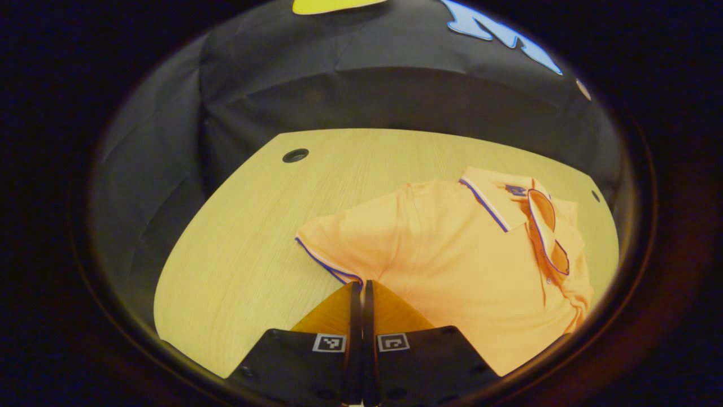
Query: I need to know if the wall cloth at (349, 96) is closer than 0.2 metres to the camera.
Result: Nope
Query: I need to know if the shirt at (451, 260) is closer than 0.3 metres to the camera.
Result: Yep
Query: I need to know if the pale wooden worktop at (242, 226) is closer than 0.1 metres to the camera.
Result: Nope
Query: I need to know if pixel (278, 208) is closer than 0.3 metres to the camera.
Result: Yep
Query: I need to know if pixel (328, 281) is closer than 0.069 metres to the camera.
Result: Nope
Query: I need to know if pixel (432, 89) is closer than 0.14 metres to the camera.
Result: Nope
